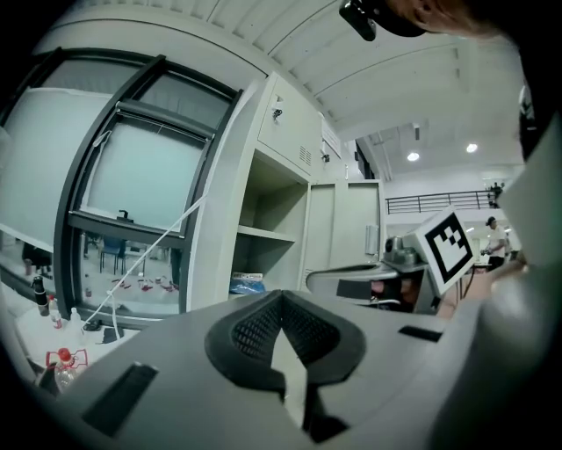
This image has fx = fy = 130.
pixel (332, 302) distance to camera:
8 cm
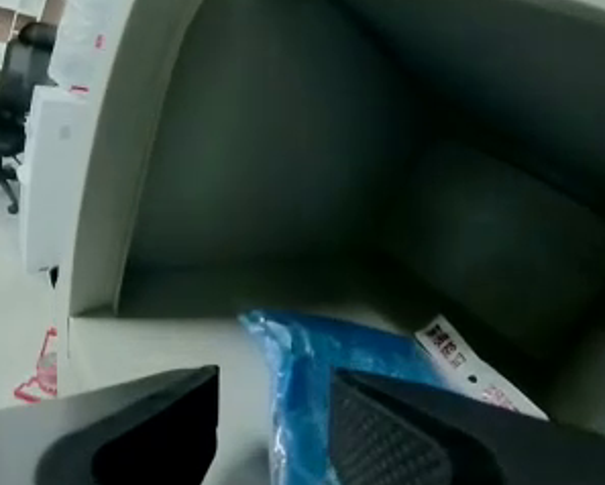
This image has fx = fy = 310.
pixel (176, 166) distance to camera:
16 cm
